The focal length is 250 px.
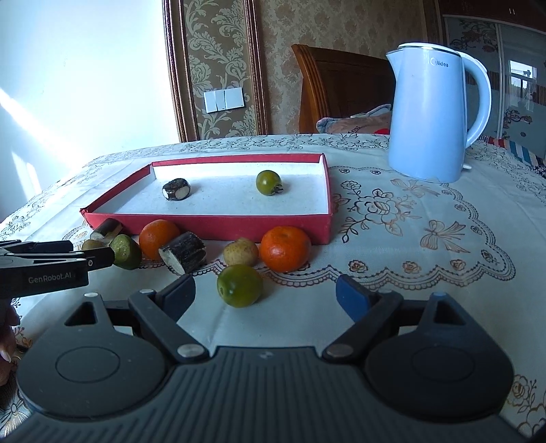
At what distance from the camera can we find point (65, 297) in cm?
19.5

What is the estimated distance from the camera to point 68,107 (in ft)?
2.265

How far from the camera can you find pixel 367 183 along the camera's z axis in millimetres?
359

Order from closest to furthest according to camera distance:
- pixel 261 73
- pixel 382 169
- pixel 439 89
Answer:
1. pixel 439 89
2. pixel 382 169
3. pixel 261 73

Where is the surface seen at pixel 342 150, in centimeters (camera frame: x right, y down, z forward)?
(15.9, -13.5, 50.0)

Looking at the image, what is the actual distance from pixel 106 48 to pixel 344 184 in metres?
0.989

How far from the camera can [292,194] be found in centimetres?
34.4

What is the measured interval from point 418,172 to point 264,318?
1.148 ft

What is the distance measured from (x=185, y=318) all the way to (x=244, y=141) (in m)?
0.527

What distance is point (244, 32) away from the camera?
0.895 metres

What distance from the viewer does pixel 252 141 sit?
2.047 ft

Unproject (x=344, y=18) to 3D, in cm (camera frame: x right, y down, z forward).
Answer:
(49.8, -125.0, 118.6)

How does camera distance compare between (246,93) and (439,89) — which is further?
(246,93)

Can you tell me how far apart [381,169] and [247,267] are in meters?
0.324

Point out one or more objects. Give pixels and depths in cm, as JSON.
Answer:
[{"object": "green citrus", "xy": [125, 251], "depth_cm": 21.8}, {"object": "green tomato", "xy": [268, 182], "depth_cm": 32.8}, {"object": "red tray", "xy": [239, 227], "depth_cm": 24.7}, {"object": "light blue kettle", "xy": [432, 116], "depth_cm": 31.9}]

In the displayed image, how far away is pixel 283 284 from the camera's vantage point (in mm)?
206

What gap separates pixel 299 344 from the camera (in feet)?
0.510

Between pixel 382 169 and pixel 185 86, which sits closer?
pixel 382 169
